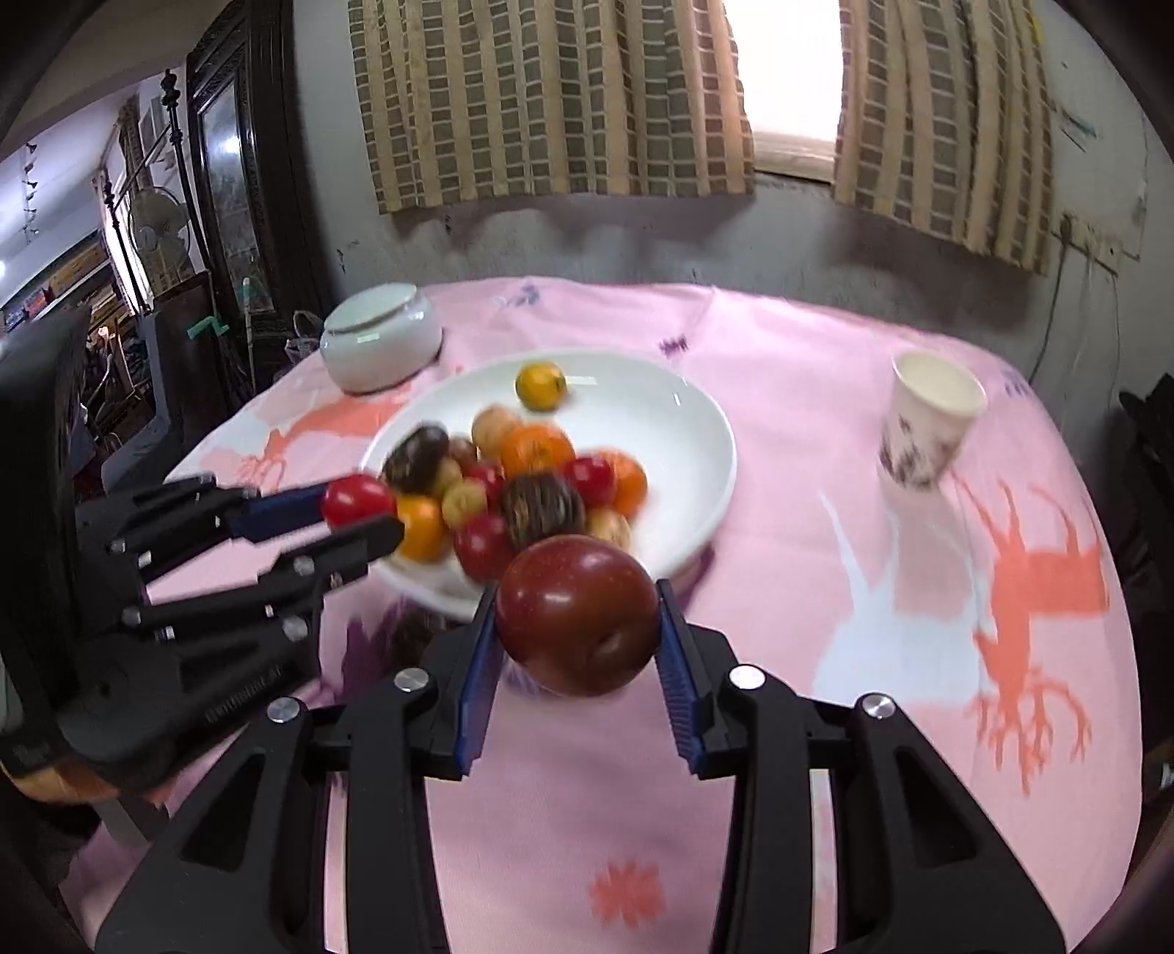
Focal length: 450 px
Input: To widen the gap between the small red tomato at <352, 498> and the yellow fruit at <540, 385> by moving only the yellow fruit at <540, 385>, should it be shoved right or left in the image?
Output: Right
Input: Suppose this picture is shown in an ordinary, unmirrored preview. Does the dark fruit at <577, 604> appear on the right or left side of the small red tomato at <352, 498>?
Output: Right
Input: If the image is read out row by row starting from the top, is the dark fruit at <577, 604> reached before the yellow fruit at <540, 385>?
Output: No
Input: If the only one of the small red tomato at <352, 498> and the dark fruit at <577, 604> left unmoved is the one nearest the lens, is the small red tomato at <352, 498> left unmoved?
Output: No
